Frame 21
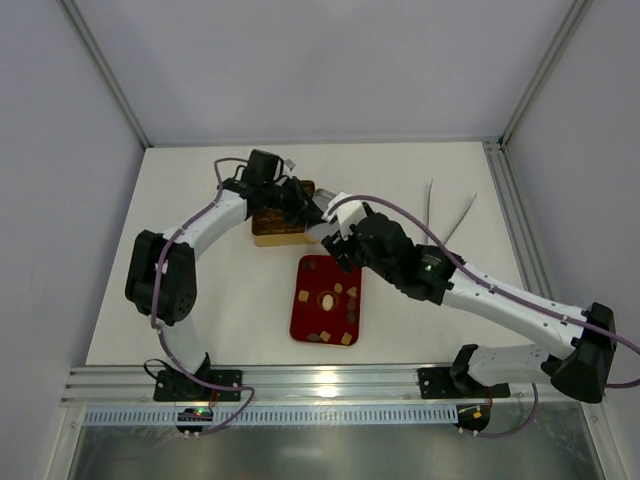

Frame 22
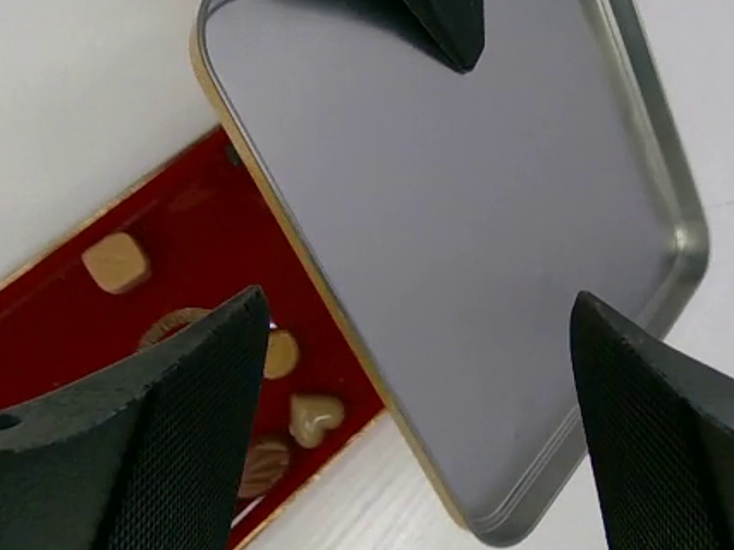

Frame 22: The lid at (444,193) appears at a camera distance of twenty-one centimetres.
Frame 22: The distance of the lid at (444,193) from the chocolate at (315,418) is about seventeen centimetres.
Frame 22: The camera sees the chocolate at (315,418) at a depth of thirty-four centimetres.
